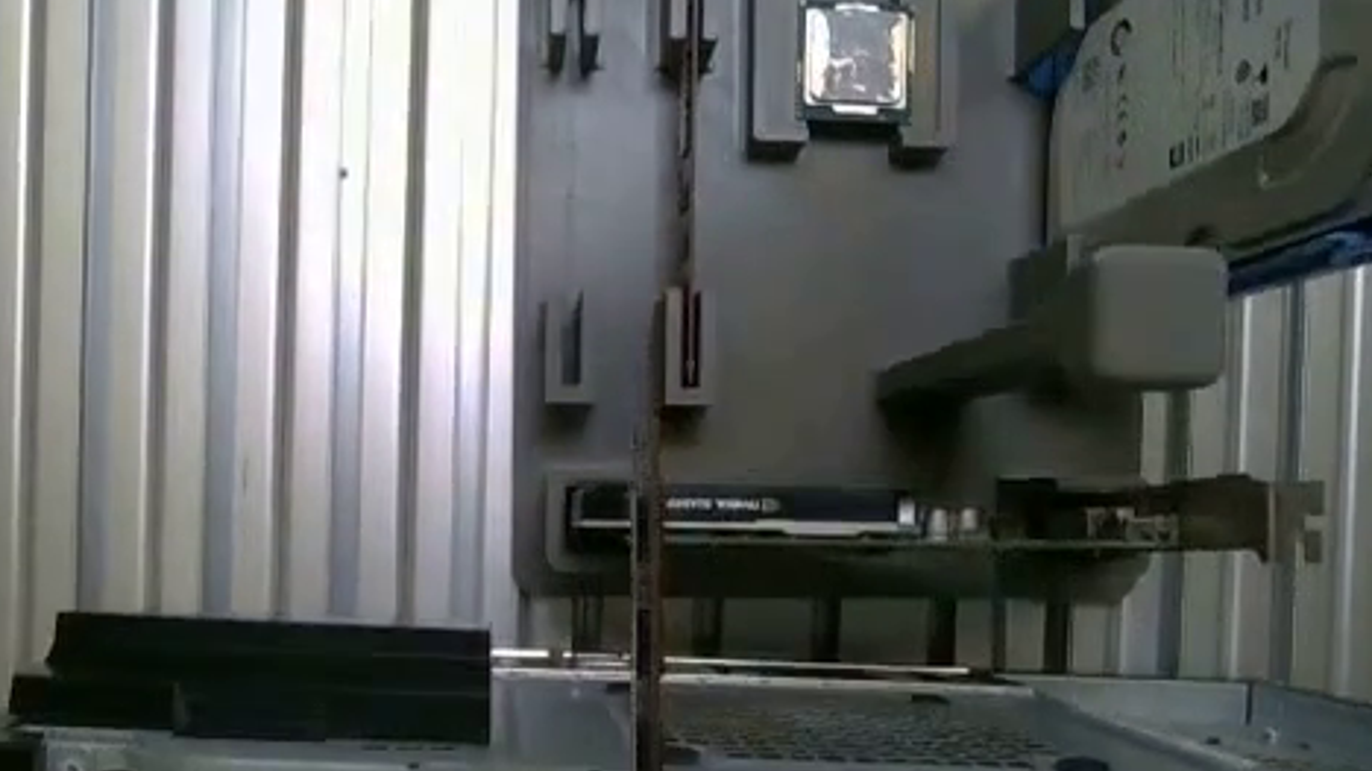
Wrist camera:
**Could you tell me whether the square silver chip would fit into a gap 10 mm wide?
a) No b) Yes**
a

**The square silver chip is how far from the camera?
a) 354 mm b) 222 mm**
a

